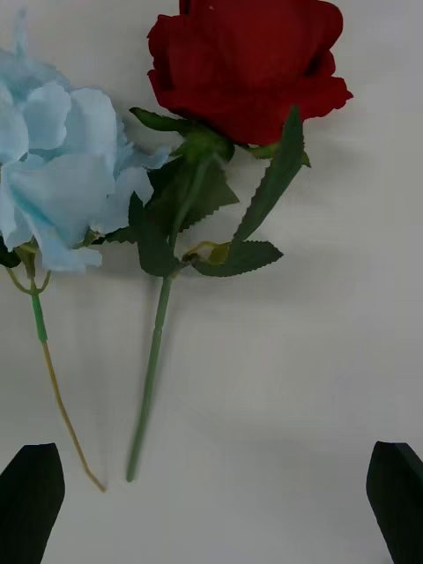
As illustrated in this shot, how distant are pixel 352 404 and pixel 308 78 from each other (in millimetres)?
190

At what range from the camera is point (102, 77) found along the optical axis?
189mm

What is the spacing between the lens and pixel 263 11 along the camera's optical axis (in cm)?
12.2

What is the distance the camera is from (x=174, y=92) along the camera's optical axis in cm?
14.0

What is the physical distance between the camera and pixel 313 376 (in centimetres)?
22.1

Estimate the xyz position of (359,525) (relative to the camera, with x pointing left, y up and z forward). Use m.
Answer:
(-0.110, -0.175, 0.247)

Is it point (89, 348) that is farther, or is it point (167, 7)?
point (89, 348)

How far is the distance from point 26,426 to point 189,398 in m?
0.124

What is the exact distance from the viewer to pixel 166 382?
0.231 metres

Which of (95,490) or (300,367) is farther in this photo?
(95,490)

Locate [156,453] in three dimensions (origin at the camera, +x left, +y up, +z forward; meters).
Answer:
(0.036, -0.122, 0.246)

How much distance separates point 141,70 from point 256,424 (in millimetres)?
226

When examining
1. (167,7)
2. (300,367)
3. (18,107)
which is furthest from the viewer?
(300,367)

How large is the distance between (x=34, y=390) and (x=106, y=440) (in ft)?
0.202

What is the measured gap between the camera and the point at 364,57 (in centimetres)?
17.5

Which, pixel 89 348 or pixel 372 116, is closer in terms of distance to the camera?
pixel 372 116

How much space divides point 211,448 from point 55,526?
14.8cm

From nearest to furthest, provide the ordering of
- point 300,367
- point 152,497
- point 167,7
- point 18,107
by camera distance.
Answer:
point 18,107
point 167,7
point 300,367
point 152,497

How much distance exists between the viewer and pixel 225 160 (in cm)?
18.2

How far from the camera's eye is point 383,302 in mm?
206

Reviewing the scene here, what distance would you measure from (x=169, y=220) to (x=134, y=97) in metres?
0.070

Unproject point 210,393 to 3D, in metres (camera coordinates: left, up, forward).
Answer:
(-0.002, -0.073, 0.230)

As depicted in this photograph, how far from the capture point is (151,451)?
0.808 ft
